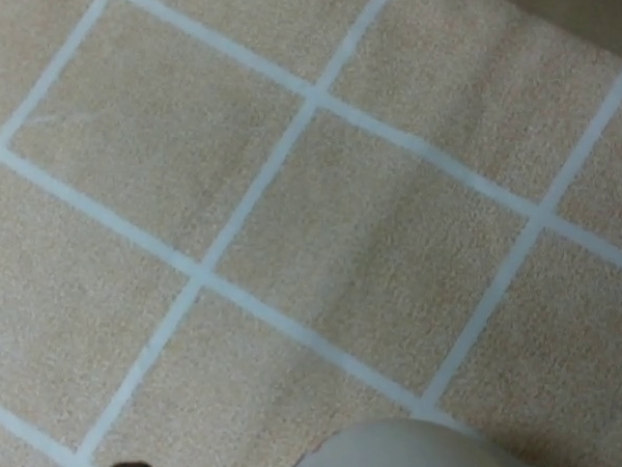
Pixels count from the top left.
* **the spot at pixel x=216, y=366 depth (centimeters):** 16.7
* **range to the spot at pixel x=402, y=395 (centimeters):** 16.0
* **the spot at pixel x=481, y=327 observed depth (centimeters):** 16.0
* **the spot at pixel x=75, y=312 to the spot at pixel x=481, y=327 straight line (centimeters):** 7.4
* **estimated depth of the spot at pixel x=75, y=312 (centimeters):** 17.5
